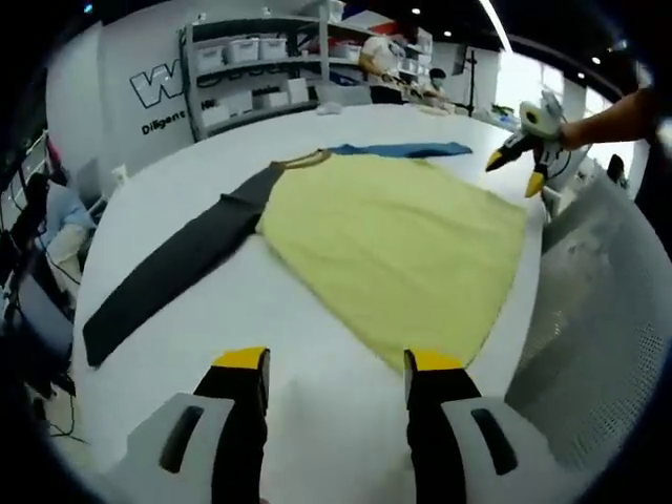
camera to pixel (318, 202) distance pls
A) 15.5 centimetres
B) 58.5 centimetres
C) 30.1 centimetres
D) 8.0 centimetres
C
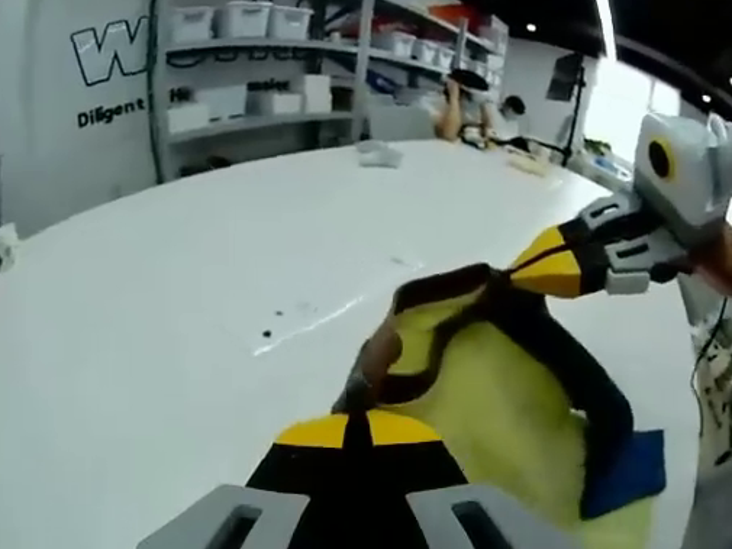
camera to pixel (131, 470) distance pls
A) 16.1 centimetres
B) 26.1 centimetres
A
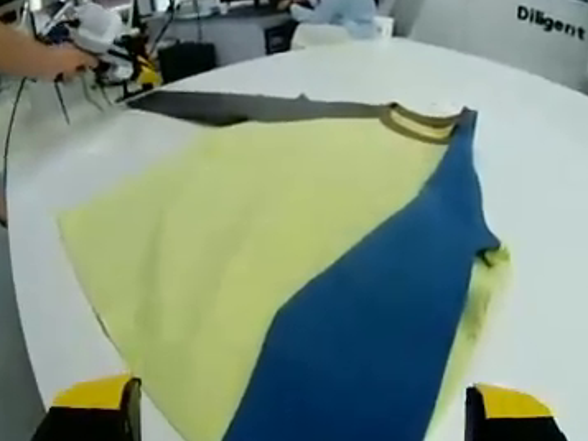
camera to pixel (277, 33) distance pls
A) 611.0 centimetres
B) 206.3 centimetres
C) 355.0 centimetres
B
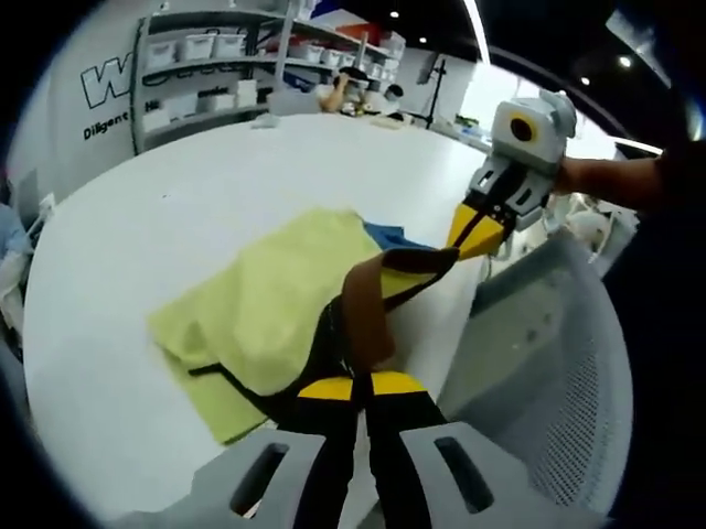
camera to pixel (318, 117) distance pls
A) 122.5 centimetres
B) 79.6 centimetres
A
